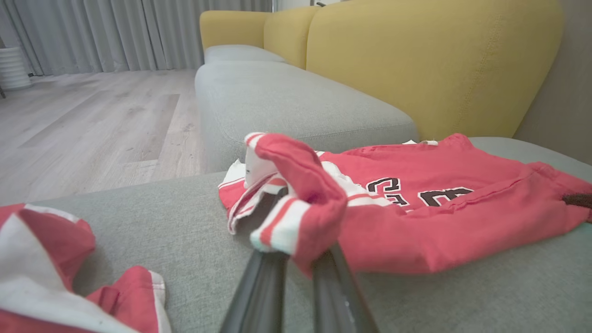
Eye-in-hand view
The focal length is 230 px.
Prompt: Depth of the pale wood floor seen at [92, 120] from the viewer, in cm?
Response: The camera is 137.0 cm from the pale wood floor seen at [92, 120].

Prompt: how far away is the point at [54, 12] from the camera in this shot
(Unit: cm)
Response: Maybe 223.6 cm.

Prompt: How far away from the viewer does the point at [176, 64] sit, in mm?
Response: Roughly 2914 mm from the viewpoint.

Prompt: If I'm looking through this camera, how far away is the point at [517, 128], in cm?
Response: About 66.8 cm.

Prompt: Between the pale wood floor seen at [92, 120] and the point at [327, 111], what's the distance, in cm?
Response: That's roughly 158.3 cm.

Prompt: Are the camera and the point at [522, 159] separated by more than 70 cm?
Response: Nope

